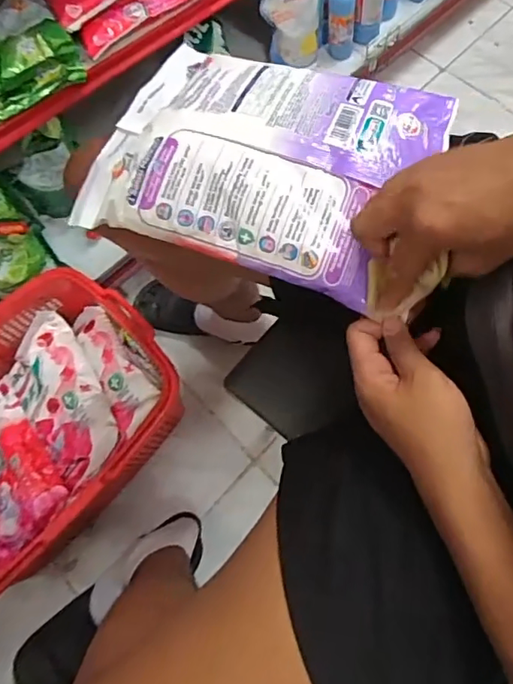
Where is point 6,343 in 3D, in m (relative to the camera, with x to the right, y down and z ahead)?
(-0.359, -0.020, 0.859)

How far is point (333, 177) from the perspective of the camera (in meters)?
0.380

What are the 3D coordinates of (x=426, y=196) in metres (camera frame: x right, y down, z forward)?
(0.105, -0.092, 0.298)

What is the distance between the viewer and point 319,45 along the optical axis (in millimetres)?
992

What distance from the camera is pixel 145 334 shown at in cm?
77.4

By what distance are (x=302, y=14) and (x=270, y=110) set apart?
66.9cm

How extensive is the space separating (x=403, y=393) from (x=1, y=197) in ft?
2.387

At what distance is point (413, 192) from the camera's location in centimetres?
30.1

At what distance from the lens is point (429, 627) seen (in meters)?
0.349

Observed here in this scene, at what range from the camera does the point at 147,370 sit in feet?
2.730

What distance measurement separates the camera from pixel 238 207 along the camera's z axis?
388mm

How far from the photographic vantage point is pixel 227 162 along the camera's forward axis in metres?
0.388

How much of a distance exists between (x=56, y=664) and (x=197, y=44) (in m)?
0.952

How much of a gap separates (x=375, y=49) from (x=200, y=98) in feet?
2.523

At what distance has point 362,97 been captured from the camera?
0.395m

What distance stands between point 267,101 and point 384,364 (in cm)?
22.9

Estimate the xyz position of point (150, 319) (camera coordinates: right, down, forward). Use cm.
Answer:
(-17.7, -6.3, 98.6)
